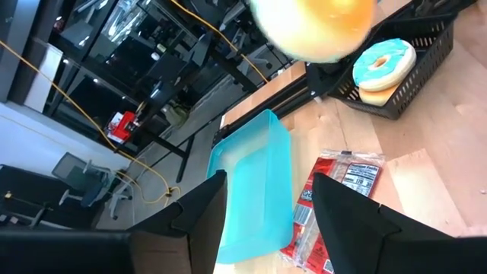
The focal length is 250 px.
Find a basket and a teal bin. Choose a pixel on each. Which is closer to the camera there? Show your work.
Basket: at (427, 31), depth ≈ 35.3 cm
Teal bin: at (253, 153), depth ≈ 56.0 cm
Comparison: 35.3 < 56.0
Closer to the camera: basket
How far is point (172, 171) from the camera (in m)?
3.188
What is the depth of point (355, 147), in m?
0.376
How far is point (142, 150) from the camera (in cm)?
469.5
